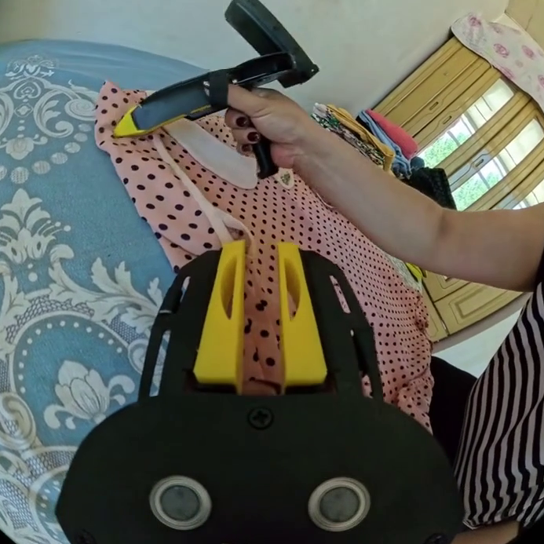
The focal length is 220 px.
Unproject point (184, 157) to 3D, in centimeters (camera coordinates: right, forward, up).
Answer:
(-10.7, 23.3, 13.9)

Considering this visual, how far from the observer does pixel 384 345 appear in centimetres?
31.1

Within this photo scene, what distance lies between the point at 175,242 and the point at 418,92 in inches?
70.82

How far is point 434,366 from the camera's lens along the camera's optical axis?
1.242ft

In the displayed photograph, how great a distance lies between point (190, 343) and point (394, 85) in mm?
1869

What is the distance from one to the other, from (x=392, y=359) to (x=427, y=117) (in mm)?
1599

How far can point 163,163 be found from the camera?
0.595 feet

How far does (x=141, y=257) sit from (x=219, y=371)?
129 mm

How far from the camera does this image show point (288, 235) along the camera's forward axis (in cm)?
29.5

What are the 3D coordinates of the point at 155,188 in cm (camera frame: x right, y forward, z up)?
(-10.3, 16.9, 7.3)

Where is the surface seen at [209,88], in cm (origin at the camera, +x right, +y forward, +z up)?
(-5.1, 13.9, 15.3)

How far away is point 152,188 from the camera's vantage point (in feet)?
0.549

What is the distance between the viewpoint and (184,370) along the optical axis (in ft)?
0.209

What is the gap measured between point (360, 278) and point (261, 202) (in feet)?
0.727

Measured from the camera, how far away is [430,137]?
3.490 ft

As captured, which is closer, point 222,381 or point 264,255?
point 222,381

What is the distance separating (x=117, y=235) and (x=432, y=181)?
1.206 meters

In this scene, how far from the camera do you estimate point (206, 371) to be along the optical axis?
6.4 centimetres

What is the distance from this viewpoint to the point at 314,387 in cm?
6.5

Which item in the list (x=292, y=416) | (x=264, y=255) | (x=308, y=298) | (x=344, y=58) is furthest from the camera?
(x=344, y=58)

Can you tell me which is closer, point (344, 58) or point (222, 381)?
point (222, 381)

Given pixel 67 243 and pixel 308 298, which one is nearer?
pixel 308 298

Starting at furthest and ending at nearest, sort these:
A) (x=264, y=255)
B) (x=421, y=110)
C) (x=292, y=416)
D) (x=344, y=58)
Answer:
1. (x=421, y=110)
2. (x=344, y=58)
3. (x=264, y=255)
4. (x=292, y=416)
